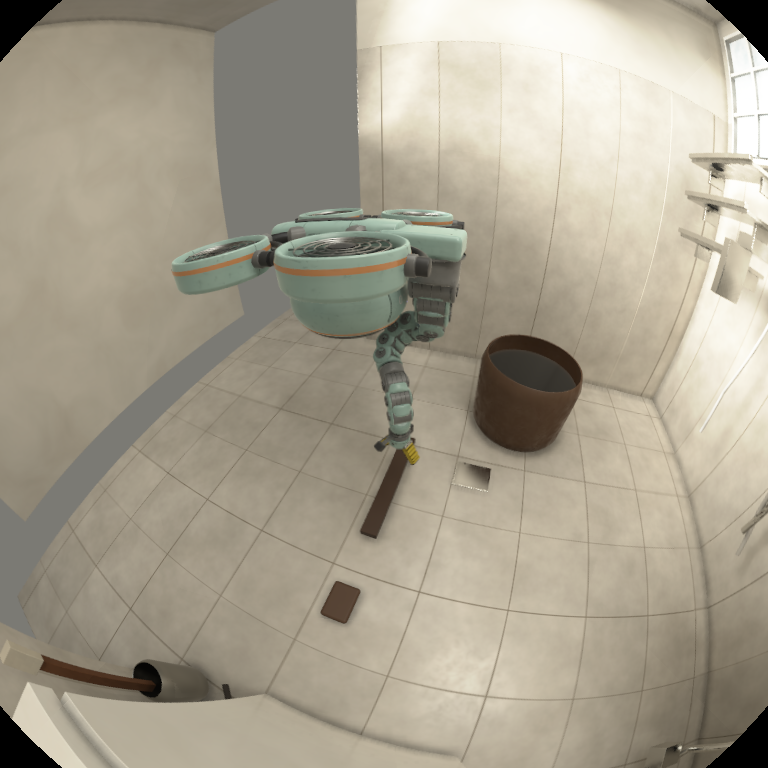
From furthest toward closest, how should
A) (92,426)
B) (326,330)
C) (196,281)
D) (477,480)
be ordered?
(92,426) > (477,480) > (326,330) > (196,281)

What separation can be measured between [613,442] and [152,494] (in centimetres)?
225.6

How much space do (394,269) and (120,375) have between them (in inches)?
76.42

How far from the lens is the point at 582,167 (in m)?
0.954

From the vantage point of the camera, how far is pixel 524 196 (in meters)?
1.166

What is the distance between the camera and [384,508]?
102.2 centimetres

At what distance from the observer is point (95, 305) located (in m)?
1.128

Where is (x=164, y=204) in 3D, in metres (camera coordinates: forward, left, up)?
(1.358, 1.436, 1.174)

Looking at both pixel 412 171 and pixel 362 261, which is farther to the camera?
pixel 412 171

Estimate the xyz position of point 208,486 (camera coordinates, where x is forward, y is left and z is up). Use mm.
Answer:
(1095, 753, -440)

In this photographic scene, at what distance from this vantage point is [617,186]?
92.6 centimetres

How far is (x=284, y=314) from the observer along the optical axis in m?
2.388

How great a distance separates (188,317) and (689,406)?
10.750 feet

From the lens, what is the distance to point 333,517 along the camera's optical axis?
102.2 centimetres

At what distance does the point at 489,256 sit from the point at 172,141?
2.177 metres

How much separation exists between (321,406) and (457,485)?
769mm

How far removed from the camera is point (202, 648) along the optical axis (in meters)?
0.574

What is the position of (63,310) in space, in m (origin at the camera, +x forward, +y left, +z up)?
(0.928, 1.728, 0.396)

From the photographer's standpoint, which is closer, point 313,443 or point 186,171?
point 313,443

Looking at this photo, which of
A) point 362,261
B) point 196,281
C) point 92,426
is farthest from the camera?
point 92,426

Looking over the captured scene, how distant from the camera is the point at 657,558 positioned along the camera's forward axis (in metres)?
0.716

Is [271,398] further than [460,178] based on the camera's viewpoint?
Yes

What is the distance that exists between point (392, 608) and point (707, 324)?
1995 mm
